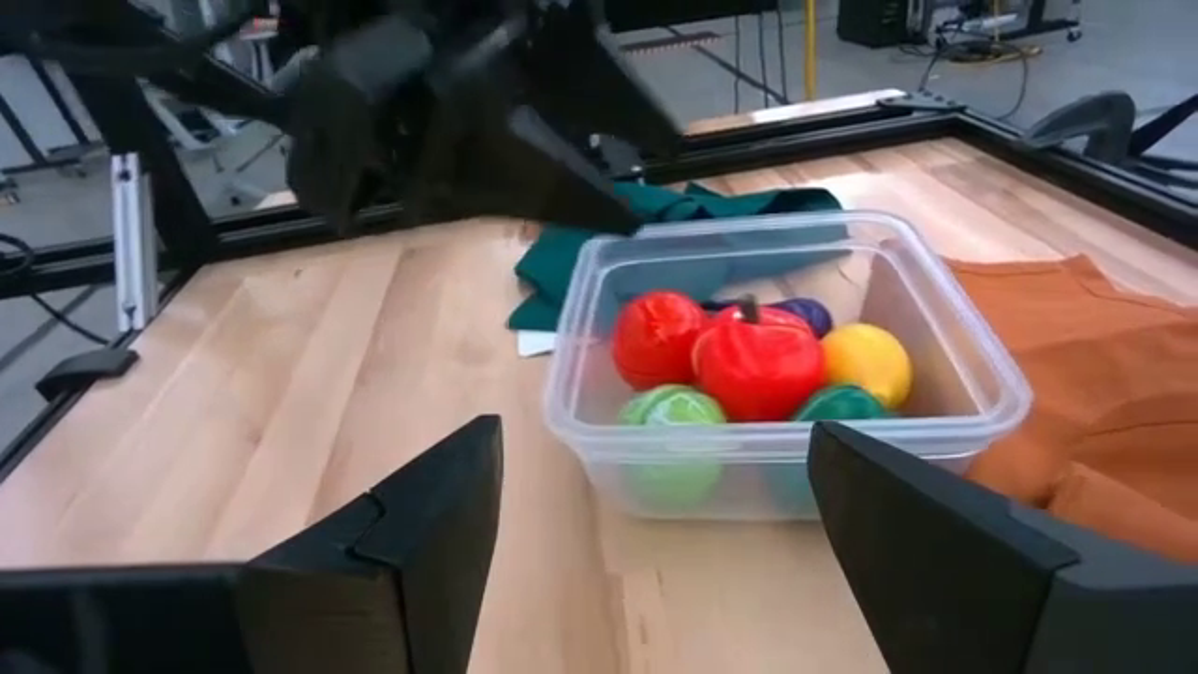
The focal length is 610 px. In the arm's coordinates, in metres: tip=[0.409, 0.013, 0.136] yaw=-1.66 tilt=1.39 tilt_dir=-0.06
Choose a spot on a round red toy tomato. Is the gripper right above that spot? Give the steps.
Round red toy tomato: at (759, 354)
Where the gripper would land: below the image
Error right in the image ≈ 0.048 m
Error up in the image ≈ 0.134 m
Image right, in the arm's axes = (cos(yaw), sin(yaw)) = (cos(-1.66), sin(-1.66)) = (-0.089, -0.996)
Image up, in the arm's axes = (-sin(yaw), cos(yaw)) = (0.996, -0.089)
Move = error right × image right + error up × image up = 0.048 × (-0.089, -0.996) + 0.134 × (0.996, -0.089) = (0.129, -0.060) m
Target = tip + move = (0.409, 0.013) + (0.129, -0.060) = (0.538, -0.047) m
Distance to move = √(0.129² + (-0.060)²) = 0.142 m
Lined up (within 0.02 m)? 0.142 ≥ 0.02, so no
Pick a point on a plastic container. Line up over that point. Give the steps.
Plastic container: at (966, 377)
Where the gripper would land: below the image
Error right in the image ≈ 0.121 m
Error up in the image ≈ 0.107 m
Image right, in the arm's axes = (cos(yaw), sin(yaw)) = (cos(-1.66), sin(-1.66)) = (-0.089, -0.996)
Image up, in the arm's axes = (-sin(yaw), cos(yaw)) = (0.996, -0.089)
Move = error right × image right + error up × image up = 0.121 × (-0.089, -0.996) + 0.107 × (0.996, -0.089) = (0.096, -0.130) m
Target = tip + move = (0.409, 0.013) + (0.096, -0.130) = (0.505, -0.117) m
Distance to move = √(0.096² + (-0.130)²) = 0.162 m
Lined up already (within 0.02 m)? 0.162 ≥ 0.02, so no
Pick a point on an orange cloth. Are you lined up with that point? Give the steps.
Orange cloth: at (1082, 476)
Where the gripper would land: below the image
Error right in the image ≈ 0.121 m
Error up in the image ≈ 0.046 m
Image right, in the arm's axes = (cos(yaw), sin(yaw)) = (cos(-1.66), sin(-1.66)) = (-0.089, -0.996)
Image up, in the arm's axes = (-sin(yaw), cos(yaw)) = (0.996, -0.089)
Move = error right × image right + error up × image up = 0.121 × (-0.089, -0.996) + 0.046 × (0.996, -0.089) = (0.035, -0.125) m
Target = tip + move = (0.409, 0.013) + (0.035, -0.125) = (0.444, -0.112) m
Distance to move = √(0.035² + (-0.125)²) = 0.130 m
Lined up (within 0.02 m)? 0.130 ≥ 0.02, so no
